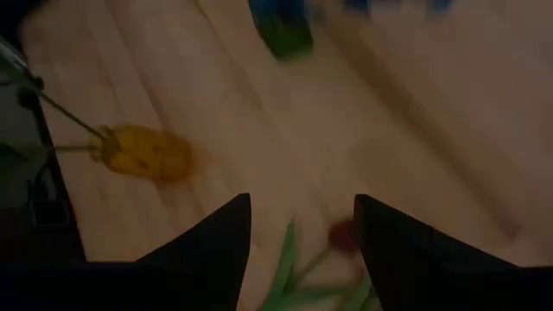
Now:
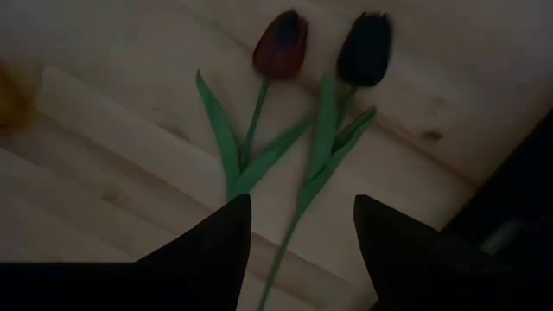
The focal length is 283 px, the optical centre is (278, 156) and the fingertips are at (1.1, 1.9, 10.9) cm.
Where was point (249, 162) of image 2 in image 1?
[291, 292]
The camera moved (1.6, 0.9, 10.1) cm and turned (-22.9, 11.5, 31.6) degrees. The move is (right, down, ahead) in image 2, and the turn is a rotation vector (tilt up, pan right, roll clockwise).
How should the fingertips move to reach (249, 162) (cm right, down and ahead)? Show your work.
In image 1: (291, 292)
Lens distortion: small
Corrected for the turn = (291, 292) rotated by (22.9, -11.5, -31.6) degrees = (271, 165)
Shift in x = 271 - 249 = 22 px
Pixels from centre = 271 - 278 = -7 px
Depth = (focal length * move right - pixels from centre * move ahead) / shift = (283 * 1.6 - (-7) * 10.1) / 22 = (452.8 - (-70.7)) / 22 = 523.5 / 22 = 23.8 cm
Right of the camera = (x - centre x) * depth / focal length = (249 - 278) * 23.8 / 283 = -2.4 cm
Down from the camera = (y - centre y) * depth / focal length = (162 - 156) * 23.8 / 283 = 0.5 cm
From the fingertips = (right, down, depth) - fingertips = (-2.4, 0.5, 23.8) - (1.1, 1.9, 10.9) = (-3.5, -1.4, 12.9) cm
Between the fingers? no
